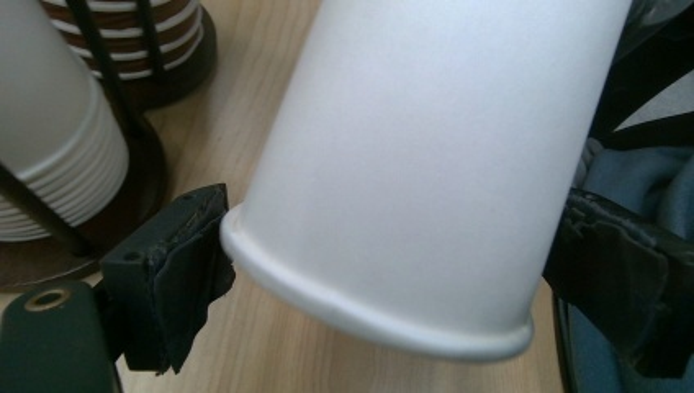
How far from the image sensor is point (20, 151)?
4.55 inches

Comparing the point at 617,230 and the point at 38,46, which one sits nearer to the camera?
the point at 617,230

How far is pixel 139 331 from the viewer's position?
62 mm

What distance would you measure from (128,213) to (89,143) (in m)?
0.042

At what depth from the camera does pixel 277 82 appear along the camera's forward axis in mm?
241

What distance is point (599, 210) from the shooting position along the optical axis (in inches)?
2.84

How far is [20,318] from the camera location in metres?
0.055

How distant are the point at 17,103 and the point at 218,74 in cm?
13.5

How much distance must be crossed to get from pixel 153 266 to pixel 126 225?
12.7cm

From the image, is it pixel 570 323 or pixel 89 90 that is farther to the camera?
pixel 570 323

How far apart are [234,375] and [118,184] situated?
0.343ft

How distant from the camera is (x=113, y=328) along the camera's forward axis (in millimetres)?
58

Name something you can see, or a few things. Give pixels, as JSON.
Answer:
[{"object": "cup", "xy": [426, 164]}]

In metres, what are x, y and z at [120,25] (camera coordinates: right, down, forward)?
(-0.108, -0.081, 0.167)

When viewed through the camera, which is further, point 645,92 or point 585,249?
point 645,92

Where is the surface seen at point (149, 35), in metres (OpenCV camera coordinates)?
(-0.098, -0.080, 0.175)

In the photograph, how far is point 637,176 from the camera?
24.7 cm

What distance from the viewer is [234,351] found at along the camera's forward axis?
0.163 metres
